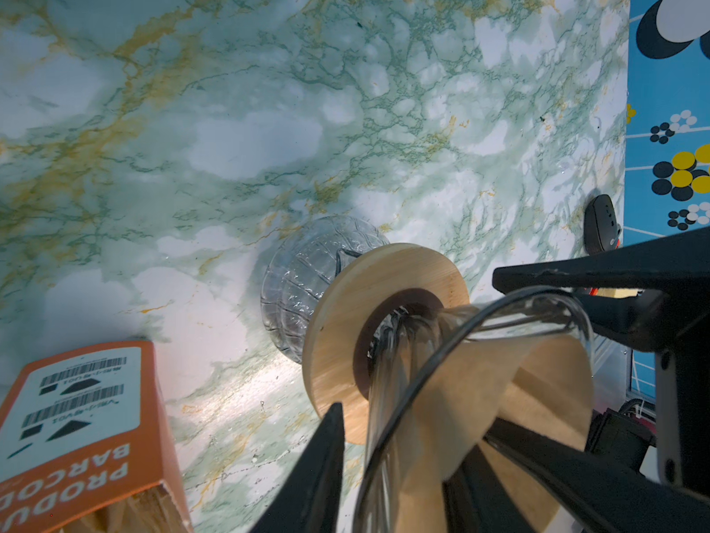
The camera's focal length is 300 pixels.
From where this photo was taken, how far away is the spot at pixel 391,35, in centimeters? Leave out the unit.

22.3

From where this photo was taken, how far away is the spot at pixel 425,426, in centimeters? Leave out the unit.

7.7

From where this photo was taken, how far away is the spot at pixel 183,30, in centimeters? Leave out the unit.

17.2

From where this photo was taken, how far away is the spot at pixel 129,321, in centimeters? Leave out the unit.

19.7

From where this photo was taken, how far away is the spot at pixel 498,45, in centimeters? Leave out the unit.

27.1

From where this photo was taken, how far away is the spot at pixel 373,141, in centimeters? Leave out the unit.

23.7

